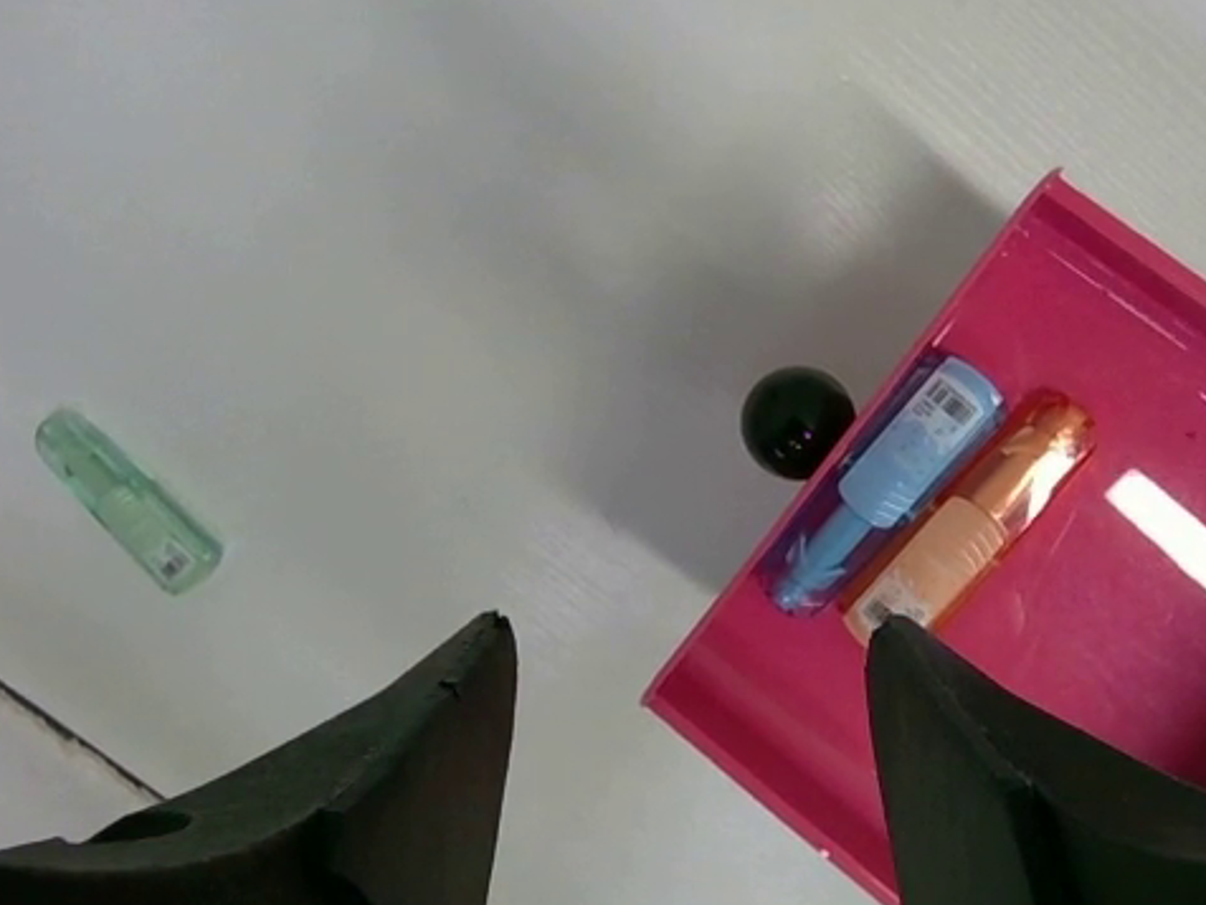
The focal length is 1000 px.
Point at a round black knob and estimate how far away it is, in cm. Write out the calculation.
Location: (796, 411)
Edges: (758, 463), (828, 373)
Size in pixels = sqrt((828 - 758)**2 + (463 - 373)**2) = 114 px
True size ~ 3.0 cm
Distance = focal length * true size / size in pixels = 1000 * 3.0 / 114 = 26.3 cm
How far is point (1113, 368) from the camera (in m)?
0.260
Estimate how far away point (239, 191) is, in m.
0.368
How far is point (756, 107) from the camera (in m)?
0.353
